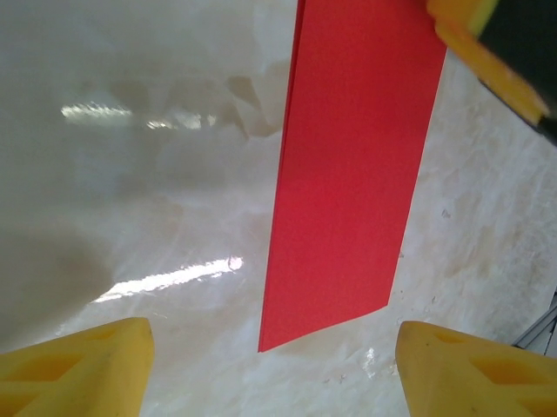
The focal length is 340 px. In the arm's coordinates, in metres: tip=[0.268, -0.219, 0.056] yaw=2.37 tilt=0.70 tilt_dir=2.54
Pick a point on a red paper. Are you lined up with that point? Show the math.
Red paper: at (368, 56)
Going straight down, the gripper lands at: (200, 274)
Error right in the image ~ 0.083 m
Error up in the image ~ 0.077 m
Image right, in the arm's axes = (cos(yaw), sin(yaw)) = (cos(2.37), sin(2.37)) = (-0.717, 0.697)
Image up, in the arm's axes = (-sin(yaw), cos(yaw)) = (-0.697, -0.717)
Move = error right * image right + error up * image up = 0.083 * (-0.717, 0.697) + 0.077 * (-0.697, -0.717) = (-0.113, 0.003) m
Target = tip + move = (0.268, -0.219) + (-0.113, 0.003) = (0.155, -0.216) m
Length of the move = sqrt((-0.113)**2 + 0.003**2) = 0.113 m
Lined up (within 0.02 m)? 0.113 >= 0.02, so no
